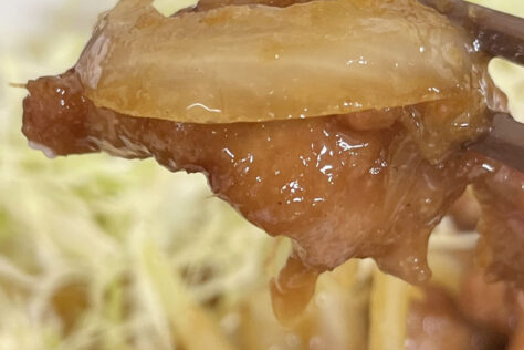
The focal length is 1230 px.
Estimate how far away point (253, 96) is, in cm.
14.9
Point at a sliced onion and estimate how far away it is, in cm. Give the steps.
Position in the image: (279, 53)
Endpoints: (76, 67), (468, 40)
Apparent size = sqrt((468 - 76)**2 + (67 - 40)**2) = 393 px
True size ~ 4.8 cm
Depth = focal length * true size / apparent size = 1230 * 4.8 / 393 = 15.0 cm
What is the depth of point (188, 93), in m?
0.149
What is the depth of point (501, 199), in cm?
17.5
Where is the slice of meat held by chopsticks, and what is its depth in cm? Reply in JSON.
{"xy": [306, 116], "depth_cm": 15.1}
